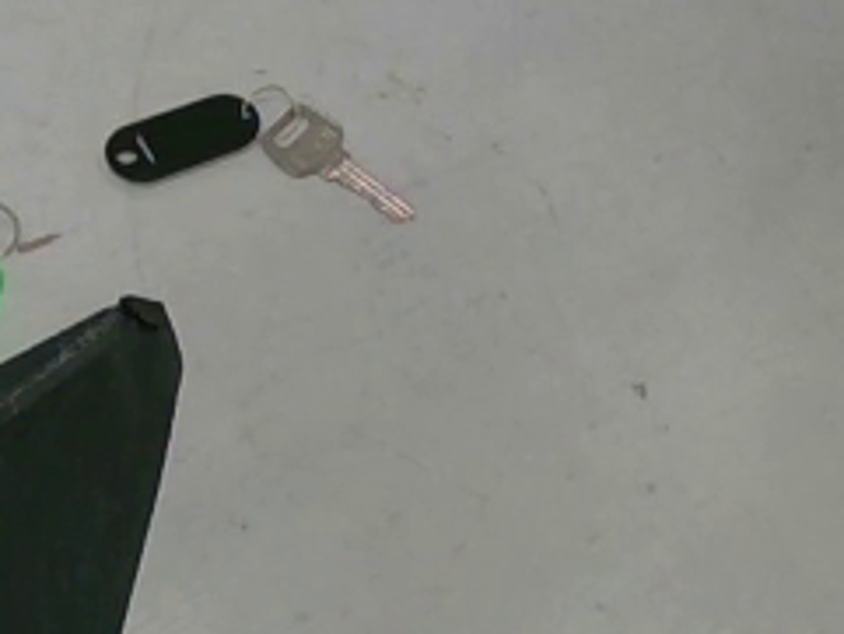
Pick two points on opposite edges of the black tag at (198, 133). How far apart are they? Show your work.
True size: about 4.7 cm
Edge pixels: (111, 162), (257, 114)
Size in pixels = sqrt((257 - 111)^2 + (162 - 114)^2) = 154 px
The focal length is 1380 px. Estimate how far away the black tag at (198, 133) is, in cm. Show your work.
Distance from the camera = focal length * true size / size in pixels = 1380 * 4.7 / 154 = 42.1 cm
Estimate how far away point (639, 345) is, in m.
0.437
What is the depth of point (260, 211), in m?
0.424
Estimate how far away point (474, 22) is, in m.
0.482
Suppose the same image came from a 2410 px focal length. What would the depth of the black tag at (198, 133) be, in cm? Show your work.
Distance from the camera = focal length * true size / size in pixels = 2410 * 4.7 / 154 = 73.6 cm
